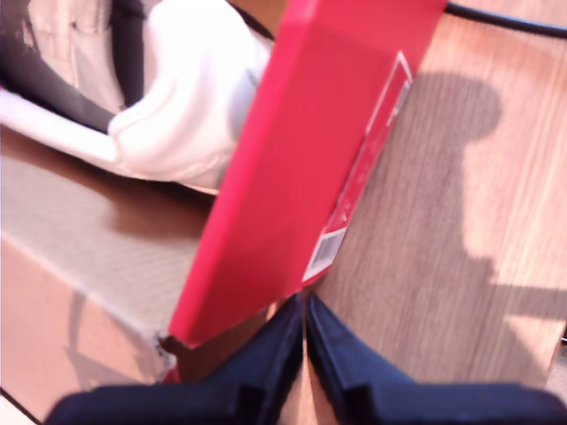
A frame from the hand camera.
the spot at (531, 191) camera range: 16.5 centimeters
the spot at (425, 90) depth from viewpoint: 18.0 centimeters
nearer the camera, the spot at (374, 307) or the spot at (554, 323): the spot at (554, 323)
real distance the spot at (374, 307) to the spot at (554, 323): 7.3 centimeters
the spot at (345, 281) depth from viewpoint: 19.6 centimeters
